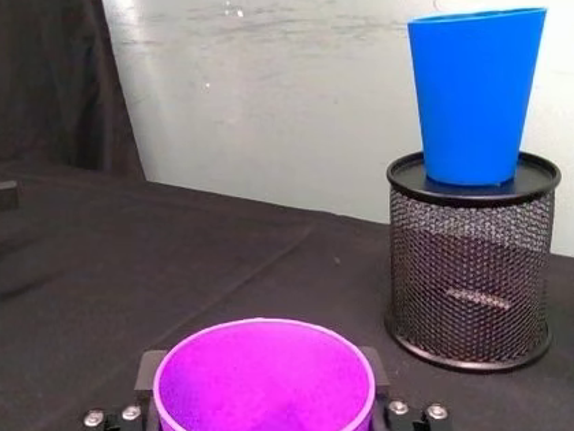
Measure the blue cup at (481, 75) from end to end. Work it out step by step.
Actual size ~ 8.4 cm
Edge pixels: (476, 13), (490, 183)
Size in the image = sqrt((490 - 476)**2 + (183 - 13)**2) = 171 px
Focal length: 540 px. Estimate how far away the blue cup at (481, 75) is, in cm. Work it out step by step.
Depth = focal length * actual size / size in the image = 540 * 8.4 / 171 = 26.5 cm
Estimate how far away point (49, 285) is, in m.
0.430
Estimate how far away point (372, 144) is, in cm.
78.6
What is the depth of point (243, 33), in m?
0.866
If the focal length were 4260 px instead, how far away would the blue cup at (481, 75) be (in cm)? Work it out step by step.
Depth = focal length * actual size / size in the image = 4260 * 8.4 / 171 = 209.3 cm
